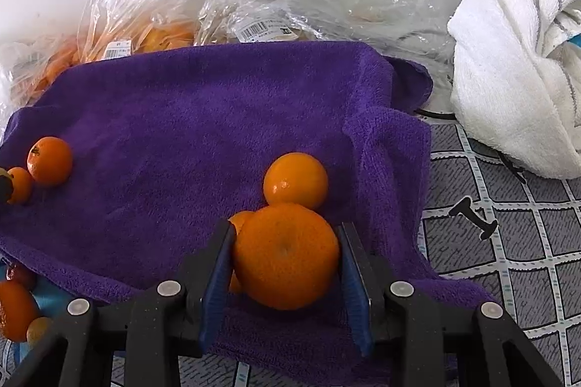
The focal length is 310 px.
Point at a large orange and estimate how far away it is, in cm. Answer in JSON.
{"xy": [286, 248], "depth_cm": 9.8}
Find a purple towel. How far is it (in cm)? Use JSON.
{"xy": [173, 138], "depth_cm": 22.4}
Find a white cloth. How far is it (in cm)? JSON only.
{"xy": [523, 97], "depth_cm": 14.1}
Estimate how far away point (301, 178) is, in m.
0.15
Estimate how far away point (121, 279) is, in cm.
14.9
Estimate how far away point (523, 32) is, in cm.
14.8
